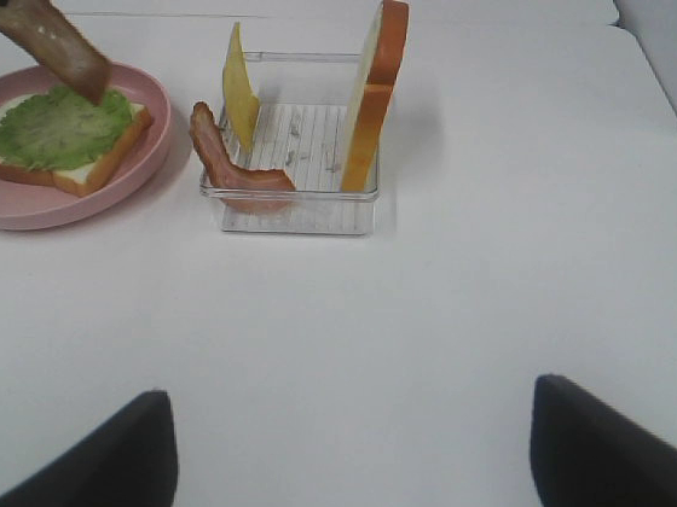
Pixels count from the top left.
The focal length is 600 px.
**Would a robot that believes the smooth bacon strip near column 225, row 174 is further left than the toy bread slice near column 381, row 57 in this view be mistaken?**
no

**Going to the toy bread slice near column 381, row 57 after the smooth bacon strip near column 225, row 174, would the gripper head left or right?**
right

